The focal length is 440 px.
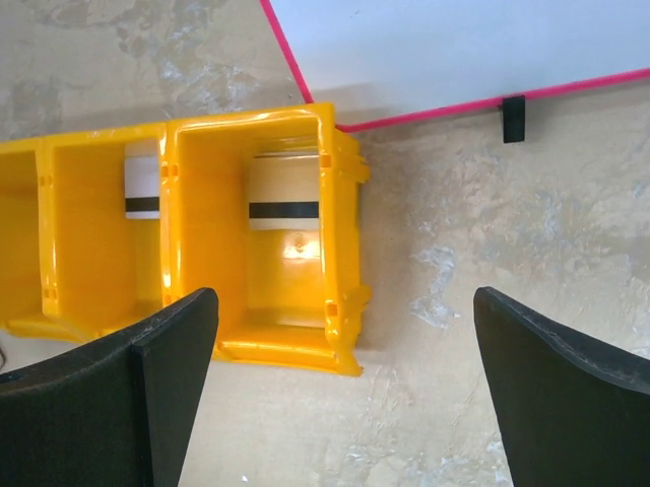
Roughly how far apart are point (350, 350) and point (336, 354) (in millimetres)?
10

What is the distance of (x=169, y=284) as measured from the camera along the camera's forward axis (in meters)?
0.305

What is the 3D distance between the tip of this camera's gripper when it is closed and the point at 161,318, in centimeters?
6.0

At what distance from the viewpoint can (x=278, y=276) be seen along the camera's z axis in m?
0.359

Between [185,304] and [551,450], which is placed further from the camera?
[185,304]

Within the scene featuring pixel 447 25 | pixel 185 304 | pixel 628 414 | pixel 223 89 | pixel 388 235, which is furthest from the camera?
pixel 223 89

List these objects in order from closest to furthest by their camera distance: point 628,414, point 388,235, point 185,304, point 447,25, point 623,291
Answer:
point 628,414 → point 185,304 → point 447,25 → point 623,291 → point 388,235

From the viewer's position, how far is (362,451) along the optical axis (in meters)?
0.340

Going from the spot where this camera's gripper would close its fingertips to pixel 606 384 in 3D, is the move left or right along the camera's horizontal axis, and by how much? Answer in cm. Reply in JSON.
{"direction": "right", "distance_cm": 4.0}

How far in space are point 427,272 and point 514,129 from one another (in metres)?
0.112

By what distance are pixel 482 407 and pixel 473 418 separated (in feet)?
0.036

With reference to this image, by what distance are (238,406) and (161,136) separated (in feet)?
0.756

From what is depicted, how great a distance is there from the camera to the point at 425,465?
0.321 m

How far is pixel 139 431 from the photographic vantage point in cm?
9.6

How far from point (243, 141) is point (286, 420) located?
22.6cm

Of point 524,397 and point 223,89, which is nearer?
point 524,397

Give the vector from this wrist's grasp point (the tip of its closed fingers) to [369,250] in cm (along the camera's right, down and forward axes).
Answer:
(2.7, -1.3, 18.2)

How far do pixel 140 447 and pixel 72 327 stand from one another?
1.021ft

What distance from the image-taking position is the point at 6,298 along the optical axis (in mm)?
424

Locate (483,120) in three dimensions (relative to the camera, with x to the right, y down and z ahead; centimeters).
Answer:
(10.9, -8.4, 29.6)

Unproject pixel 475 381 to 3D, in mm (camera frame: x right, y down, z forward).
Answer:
(107, 98, 304)

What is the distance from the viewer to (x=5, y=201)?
423 millimetres

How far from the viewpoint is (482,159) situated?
0.297 metres

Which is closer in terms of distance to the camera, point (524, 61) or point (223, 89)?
point (524, 61)

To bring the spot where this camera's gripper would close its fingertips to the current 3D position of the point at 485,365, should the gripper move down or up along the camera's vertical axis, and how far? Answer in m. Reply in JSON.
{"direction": "down", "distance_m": 0.021}

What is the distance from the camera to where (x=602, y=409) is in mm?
71

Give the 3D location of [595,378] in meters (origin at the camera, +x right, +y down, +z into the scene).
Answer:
(0.047, 0.024, 0.074)
